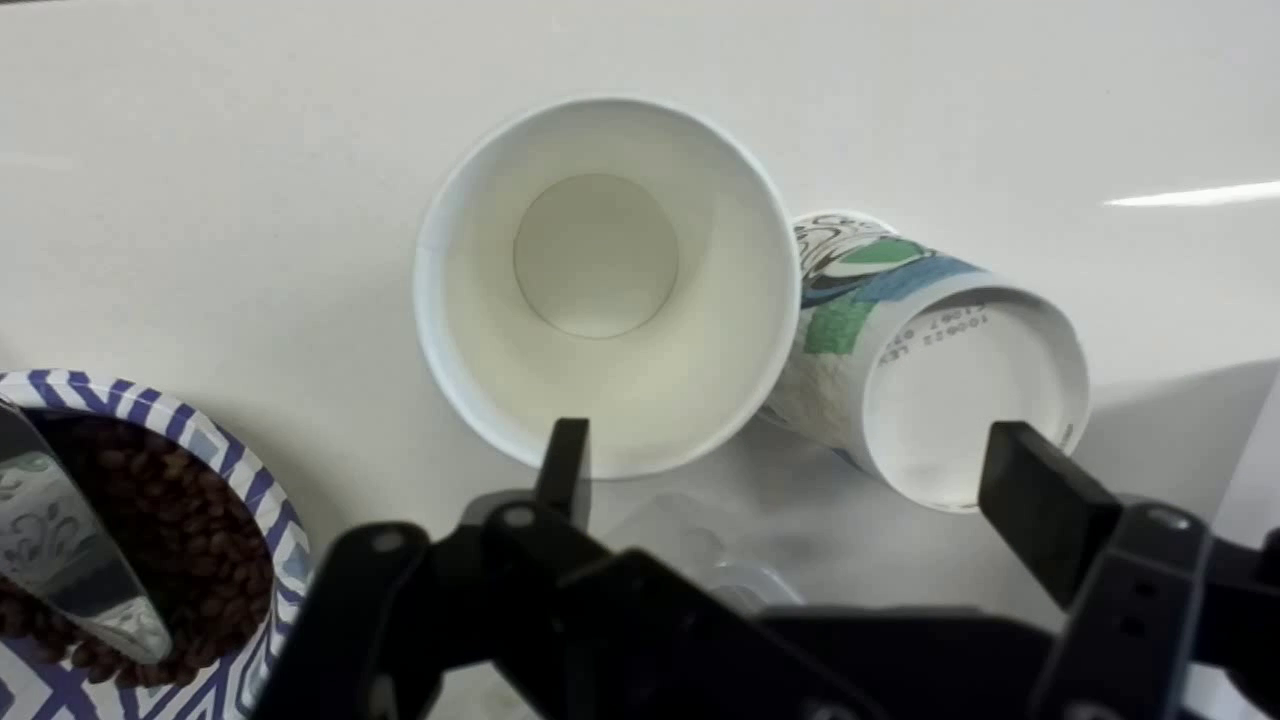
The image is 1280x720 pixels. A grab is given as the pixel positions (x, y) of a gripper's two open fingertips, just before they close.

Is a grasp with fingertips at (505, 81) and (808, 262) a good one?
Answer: Yes

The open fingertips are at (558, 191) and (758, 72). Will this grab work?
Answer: No

